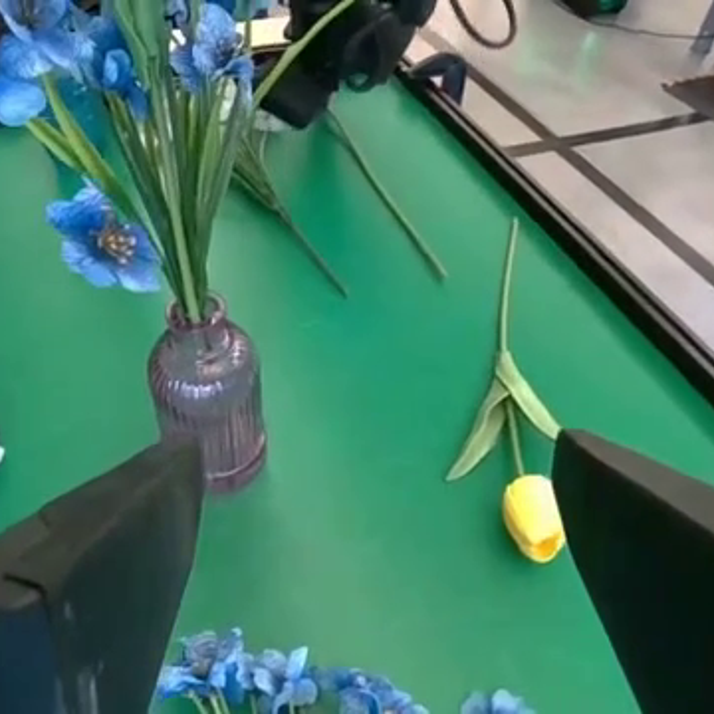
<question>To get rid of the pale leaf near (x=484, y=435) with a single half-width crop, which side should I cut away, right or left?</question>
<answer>right</answer>
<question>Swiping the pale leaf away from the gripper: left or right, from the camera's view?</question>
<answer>right</answer>
